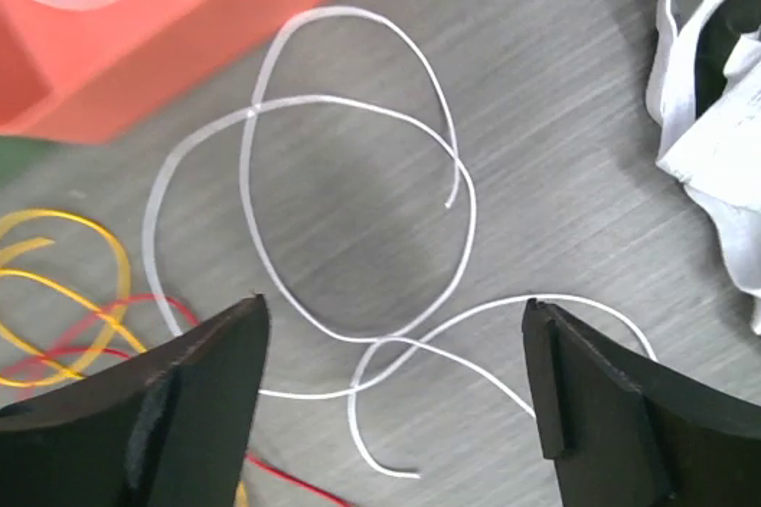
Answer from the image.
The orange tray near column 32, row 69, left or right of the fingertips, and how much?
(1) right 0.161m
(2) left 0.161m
2

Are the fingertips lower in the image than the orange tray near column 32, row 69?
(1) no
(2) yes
2

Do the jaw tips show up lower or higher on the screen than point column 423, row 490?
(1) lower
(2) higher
2

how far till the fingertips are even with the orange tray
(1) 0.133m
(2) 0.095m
1

